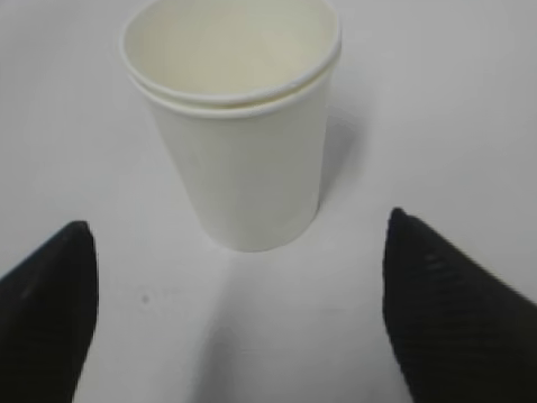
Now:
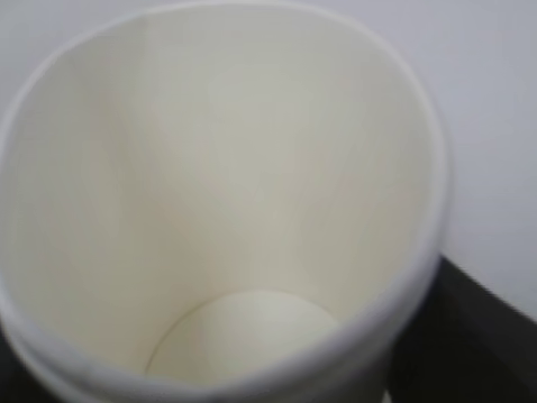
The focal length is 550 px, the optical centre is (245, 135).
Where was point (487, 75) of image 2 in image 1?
[383, 7]
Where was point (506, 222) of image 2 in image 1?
[387, 90]
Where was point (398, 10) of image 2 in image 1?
out of view
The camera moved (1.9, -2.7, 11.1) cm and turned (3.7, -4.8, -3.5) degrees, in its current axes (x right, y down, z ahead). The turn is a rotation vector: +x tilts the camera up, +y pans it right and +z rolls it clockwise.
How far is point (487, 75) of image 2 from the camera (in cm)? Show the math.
Same point in image 1: (383, 7)
Lens distortion: small
Corrected for the turn = (383, 7) rotated by (-3.7, 4.8, 3.5) degrees = (438, 51)
Shift in x = 438 − 487 = -49 px
Pixels from centre = 438 − 245 = 193 px
Depth = (focal length × move right − pixels from centre × move ahead) / shift = (550 × 1.9 − 193 × 11.1) / (-49) = (1045 − 2142.3) / (-49) = -1097.3 / (-49) = 22.4 cm
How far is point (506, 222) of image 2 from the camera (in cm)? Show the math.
Same point in image 1: (387, 90)
Lens distortion: small
Corrected for the turn = (387, 90) rotated by (-3.7, 4.8, 3.5) degrees = (438, 135)
Shift in y = 135 − 222 = -87 px
Pixels from centre = 135 − 135 = 0 px
Depth = (focal length × move down − pixels from centre × move ahead) / shift = (550 × (-2.7) − 0 × 11.1) / (-87) = (-1485 − 0) / (-87) = -1485 / (-87) = 17.1 cm
